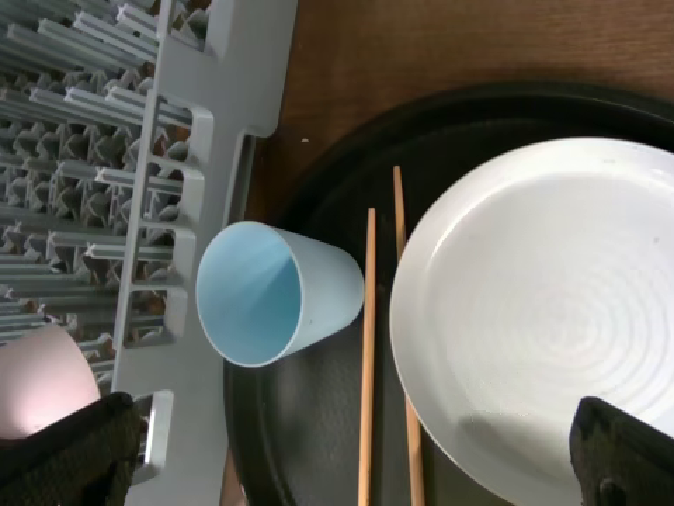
Depth-wise, the plate at (601, 279) or the cup at (280, 281): which comes first?
plate

The cup at (280, 281) — how wide is it in reality in millimeters? Leave out the unit.
91

